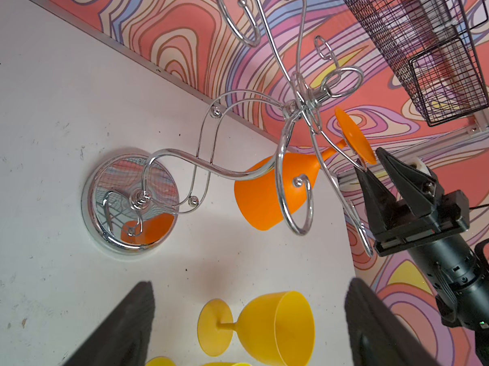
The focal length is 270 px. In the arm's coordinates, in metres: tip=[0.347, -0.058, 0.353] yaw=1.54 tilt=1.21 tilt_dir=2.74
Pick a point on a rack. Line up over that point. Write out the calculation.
Rack: at (132, 199)
Where the gripper would land: (23, 328)
Offset right in the picture ~ 0.076 m
Offset up in the picture ~ 0.155 m
Picture right, in the arm's axes = (cos(yaw), sin(yaw)) = (cos(1.54), sin(1.54)) = (0.031, 1.000)
Picture up, in the arm's axes = (-sin(yaw), cos(yaw)) = (-1.000, 0.031)
Move = offset right * picture right + offset up * picture up = 0.076 * (0.031, 1.000) + 0.155 * (-1.000, 0.031) = (-0.153, 0.081) m
Goal = tip + move = (0.347, -0.058) + (-0.153, 0.081) = (0.194, 0.023) m
Length of the move = sqrt((-0.153)**2 + 0.081**2) = 0.173 m
Lined up before the move (within 0.02 m)? 0.173 >= 0.02, so no
